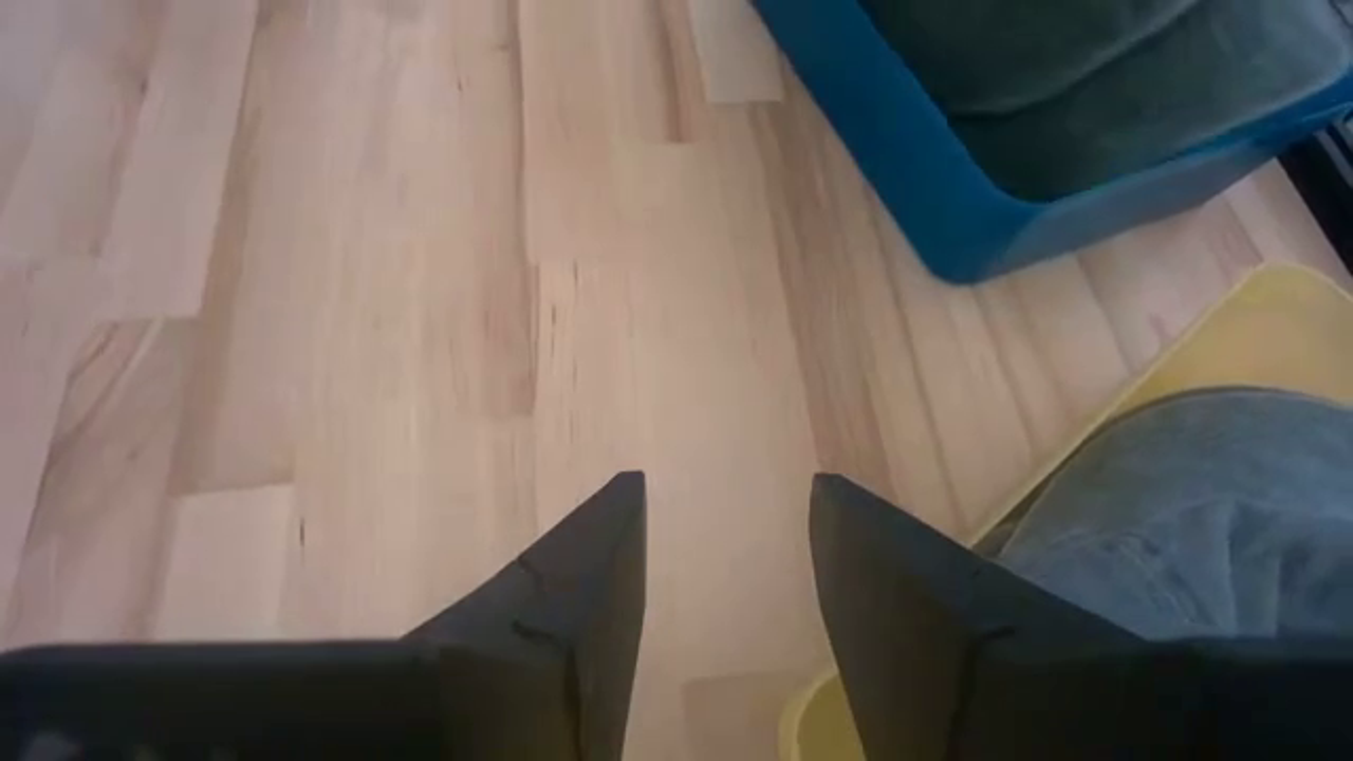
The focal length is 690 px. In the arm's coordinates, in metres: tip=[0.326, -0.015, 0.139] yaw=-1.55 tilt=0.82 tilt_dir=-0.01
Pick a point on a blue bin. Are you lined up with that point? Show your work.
Blue bin: at (979, 231)
Going straight down, the gripper lands at: (687, 625)
Gap right in the picture ~ 0.116 m
Gap up in the picture ~ 0.144 m
Picture right, in the arm's axes = (cos(yaw), sin(yaw)) = (cos(-1.55), sin(-1.55)) = (0.021, -1.000)
Picture up, in the arm's axes = (-sin(yaw), cos(yaw)) = (1.000, 0.021)
Move = gap right * picture right + gap up * picture up = 0.116 * (0.021, -1.000) + 0.144 * (1.000, 0.021) = (0.146, -0.113) m
Target = tip + move = (0.326, -0.015) + (0.146, -0.113) = (0.472, -0.128) m
Distance to move = sqrt(0.146**2 + (-0.113)**2) = 0.185 m
Lined up (within 0.02 m)? 0.185 >= 0.02, so no
